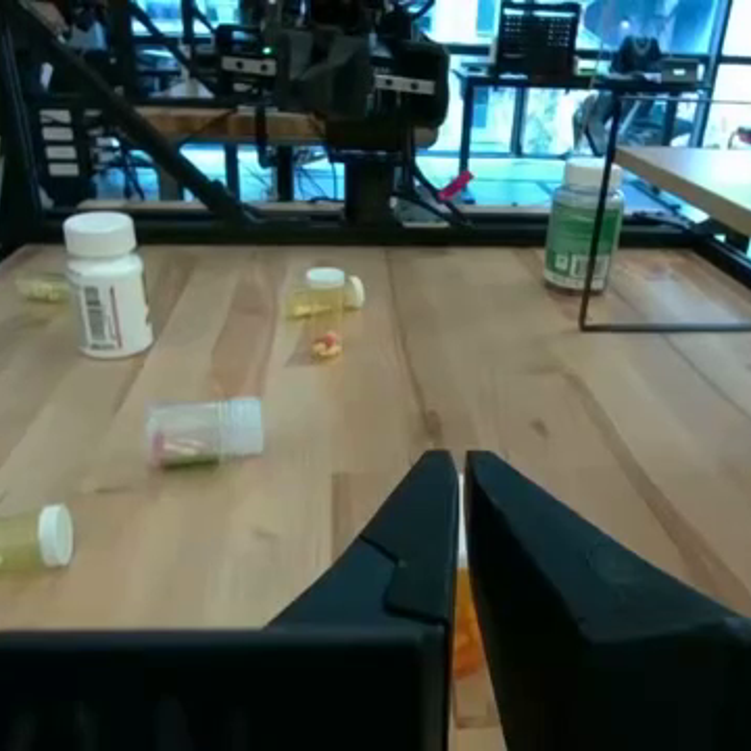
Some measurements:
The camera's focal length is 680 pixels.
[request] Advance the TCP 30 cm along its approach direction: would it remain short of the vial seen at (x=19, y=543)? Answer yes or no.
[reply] no
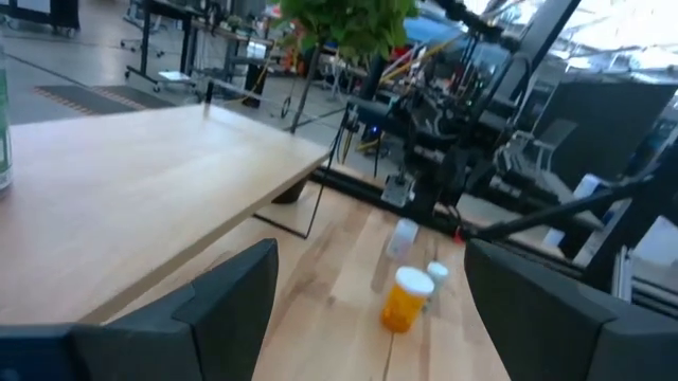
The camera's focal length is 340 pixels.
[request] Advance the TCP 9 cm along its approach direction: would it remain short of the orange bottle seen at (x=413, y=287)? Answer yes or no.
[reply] yes
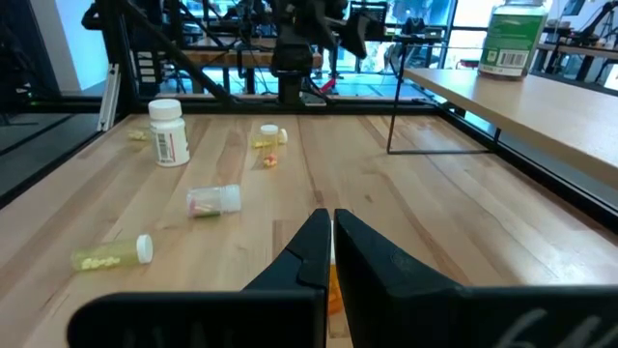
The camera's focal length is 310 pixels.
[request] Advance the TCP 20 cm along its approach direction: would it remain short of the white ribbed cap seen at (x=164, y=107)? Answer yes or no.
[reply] yes
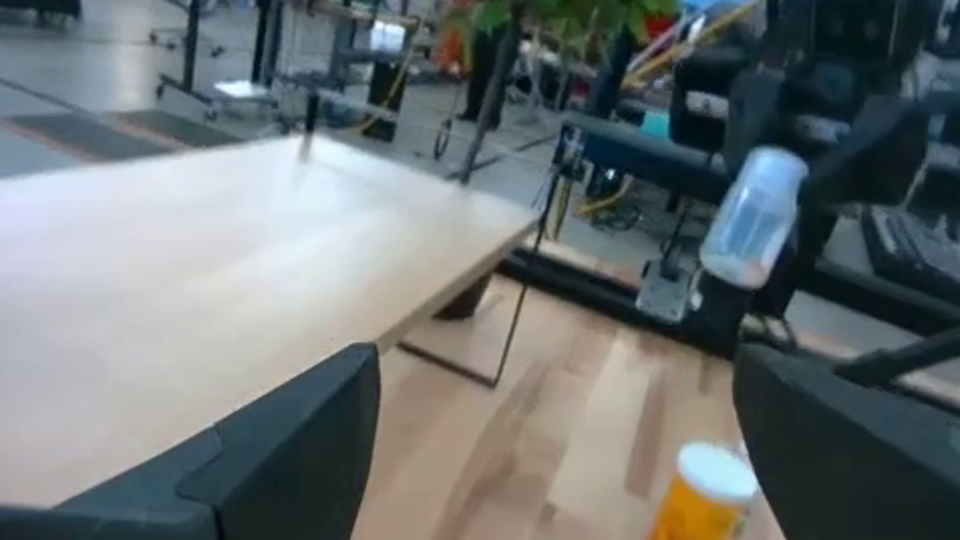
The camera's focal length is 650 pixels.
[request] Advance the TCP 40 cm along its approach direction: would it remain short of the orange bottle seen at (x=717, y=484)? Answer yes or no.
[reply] no
